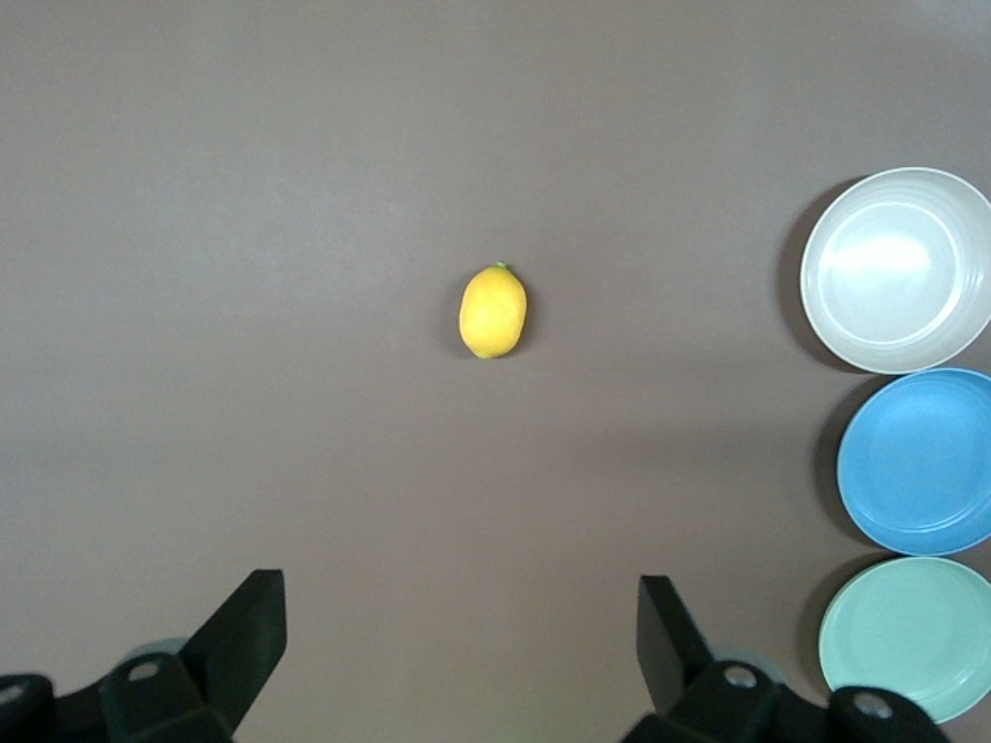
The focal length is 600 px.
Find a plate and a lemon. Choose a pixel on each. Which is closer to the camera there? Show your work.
Plate: pixel (914, 463), depth ~ 62.4 cm
Lemon: pixel (493, 302), depth ~ 55.7 cm
Depths: 55.7 < 62.4
Closer: lemon
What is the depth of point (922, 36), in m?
0.568
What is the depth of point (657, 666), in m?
0.132
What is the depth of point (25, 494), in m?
0.651
